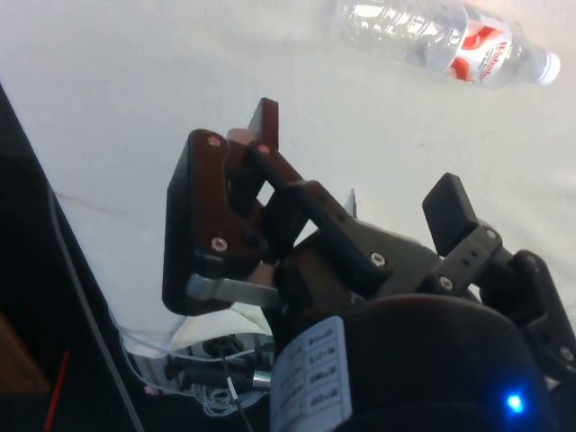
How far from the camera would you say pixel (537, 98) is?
0.605 m.

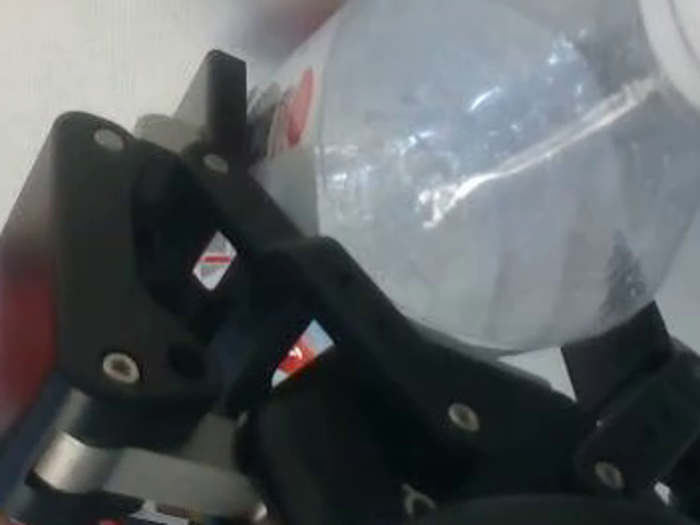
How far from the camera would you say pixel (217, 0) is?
0.232 m.

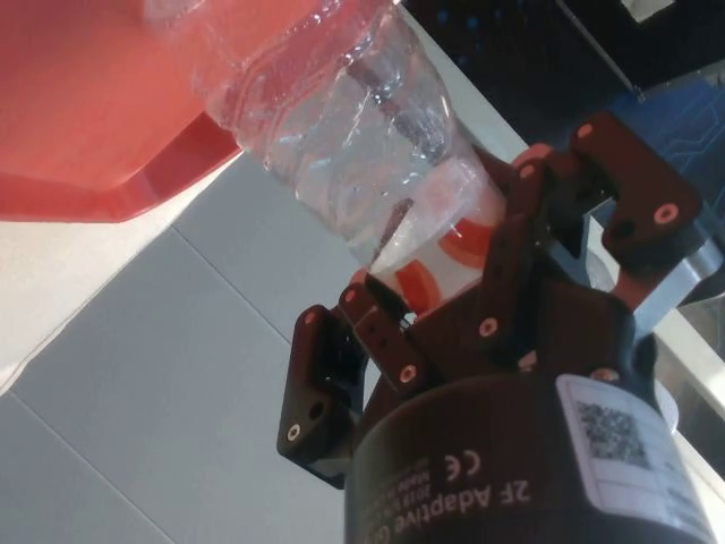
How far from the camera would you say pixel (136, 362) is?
1.267 m.

